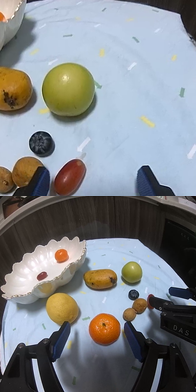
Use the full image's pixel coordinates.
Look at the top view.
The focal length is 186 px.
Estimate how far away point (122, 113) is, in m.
0.172
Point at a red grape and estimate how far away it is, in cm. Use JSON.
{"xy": [69, 181], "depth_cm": 12.9}
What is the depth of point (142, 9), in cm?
30.0
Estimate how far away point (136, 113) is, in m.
0.170
